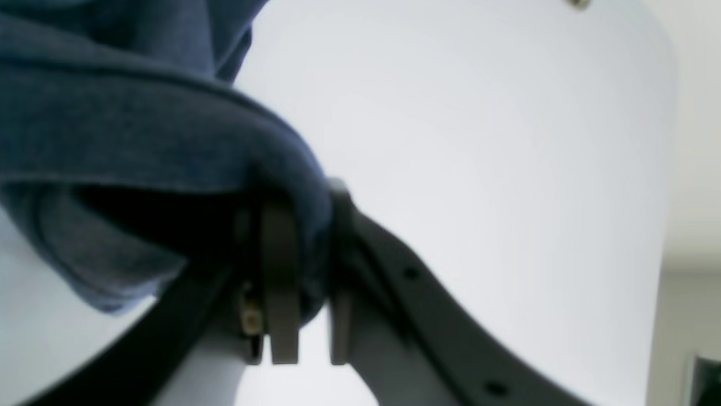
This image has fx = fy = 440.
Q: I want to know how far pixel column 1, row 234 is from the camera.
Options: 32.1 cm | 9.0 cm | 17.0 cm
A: 17.0 cm
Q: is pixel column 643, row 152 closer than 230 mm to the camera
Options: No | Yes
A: No
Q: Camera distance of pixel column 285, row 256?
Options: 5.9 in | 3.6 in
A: 3.6 in
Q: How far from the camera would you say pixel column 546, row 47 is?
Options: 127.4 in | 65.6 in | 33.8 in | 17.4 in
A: 17.4 in
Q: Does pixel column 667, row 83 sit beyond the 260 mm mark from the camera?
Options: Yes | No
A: Yes
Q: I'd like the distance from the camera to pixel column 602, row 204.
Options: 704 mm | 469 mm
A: 469 mm
